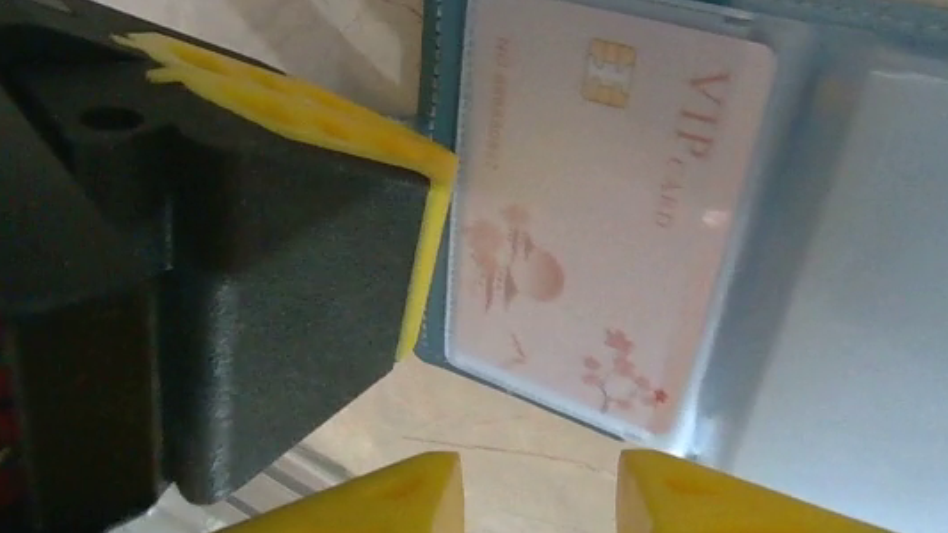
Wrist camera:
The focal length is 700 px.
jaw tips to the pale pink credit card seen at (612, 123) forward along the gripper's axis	5.2 centimetres
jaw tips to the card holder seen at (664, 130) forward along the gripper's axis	4.8 centimetres
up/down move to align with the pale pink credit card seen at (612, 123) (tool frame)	up 3.3 centimetres
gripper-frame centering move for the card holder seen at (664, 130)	right 2.2 centimetres; up 3.3 centimetres
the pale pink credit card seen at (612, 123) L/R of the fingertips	right
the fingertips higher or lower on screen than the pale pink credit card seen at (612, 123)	lower
